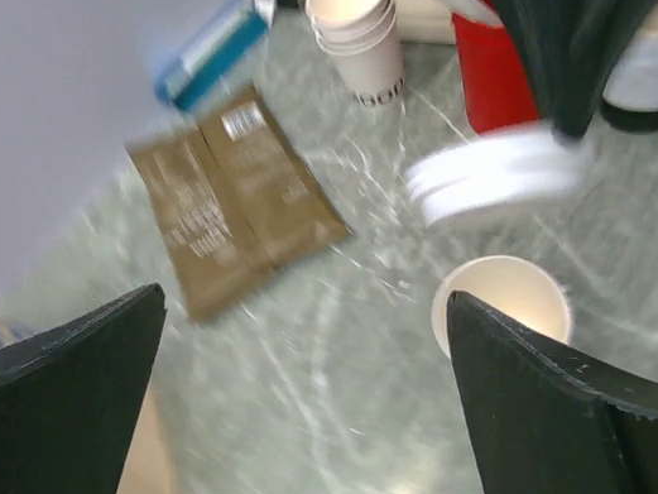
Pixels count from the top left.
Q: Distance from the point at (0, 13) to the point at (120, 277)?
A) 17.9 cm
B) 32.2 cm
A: B)
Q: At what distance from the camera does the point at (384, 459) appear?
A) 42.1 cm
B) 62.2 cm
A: A)
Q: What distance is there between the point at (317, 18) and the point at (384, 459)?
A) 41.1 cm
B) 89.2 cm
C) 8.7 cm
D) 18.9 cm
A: A)
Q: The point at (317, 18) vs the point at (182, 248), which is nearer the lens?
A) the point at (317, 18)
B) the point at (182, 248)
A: A)
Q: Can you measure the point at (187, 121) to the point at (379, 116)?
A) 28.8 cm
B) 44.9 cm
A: A)
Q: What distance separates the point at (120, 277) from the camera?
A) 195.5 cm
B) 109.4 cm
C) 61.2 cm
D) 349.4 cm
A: C)
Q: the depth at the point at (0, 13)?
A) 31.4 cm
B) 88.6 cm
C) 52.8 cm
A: C)
